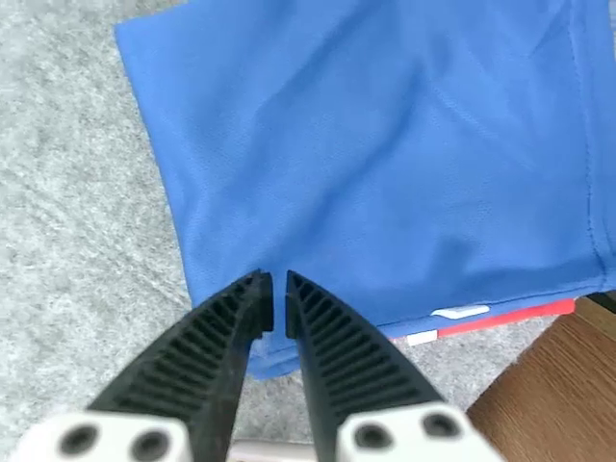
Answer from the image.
What's the range from the camera to the spot at pixel <25, 158>? Reply in plain English.
The spot at pixel <25, 158> is at a depth of 20.7 centimeters.
What's the length of the vector from the spot at pixel <418, 195> to the spot at pixel <26, 161>? Reply in plain English.
Straight-line distance, the spot at pixel <418, 195> to the spot at pixel <26, 161>: 18.0 centimeters.
Depth to the spot at pixel <423, 345>, please. Reply in plain English.
The camera sees the spot at pixel <423, 345> at a depth of 23.1 centimeters.
Tell me if the spot at pixel <26, 161> is nearer to the camera than 30 centimeters. Yes or no?
Yes.
What depth does the camera see the spot at pixel <212, 54> at? Reply in plain English.
The range from the camera to the spot at pixel <212, 54> is 16.8 centimeters.
Quick check: how far is the spot at pixel <25, 158> from the spot at pixel <423, 345>? Reply in plain English.
In the real scene, the spot at pixel <25, 158> and the spot at pixel <423, 345> are separated by 21.7 centimeters, point to point.
I want to know how far the spot at pixel <418, 195> is from the camera. Reply in plain English.
In this image, the depth of the spot at pixel <418, 195> is roughly 17.5 centimeters.
Does the spot at pixel <573, 236> lie beyond 32 centimeters of the camera? Yes or no?
No.
